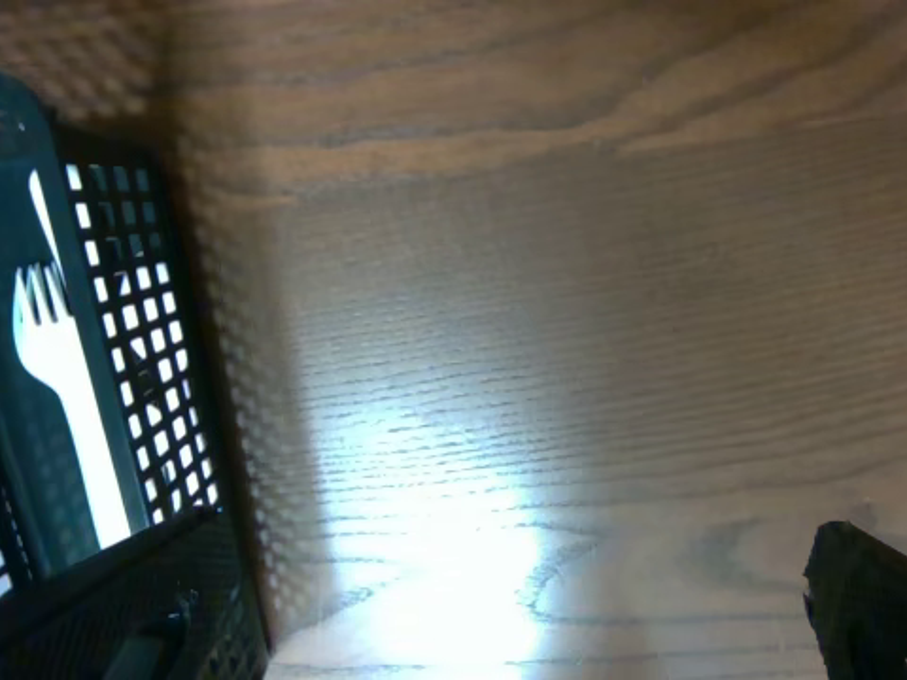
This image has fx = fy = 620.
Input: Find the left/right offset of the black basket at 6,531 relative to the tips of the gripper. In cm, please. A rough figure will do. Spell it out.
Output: Left: twenty-three centimetres
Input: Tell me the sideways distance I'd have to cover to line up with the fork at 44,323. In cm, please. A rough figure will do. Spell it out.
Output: Left: twenty centimetres
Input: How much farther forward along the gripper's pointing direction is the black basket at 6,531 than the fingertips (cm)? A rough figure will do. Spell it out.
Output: Fourteen centimetres
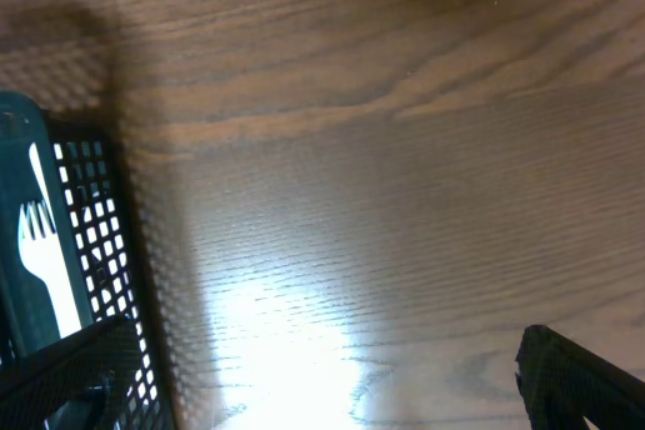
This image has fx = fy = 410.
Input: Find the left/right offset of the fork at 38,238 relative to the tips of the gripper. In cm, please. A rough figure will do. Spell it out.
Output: Left: twenty centimetres
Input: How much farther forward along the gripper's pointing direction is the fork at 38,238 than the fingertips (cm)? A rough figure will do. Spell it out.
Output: Seventeen centimetres
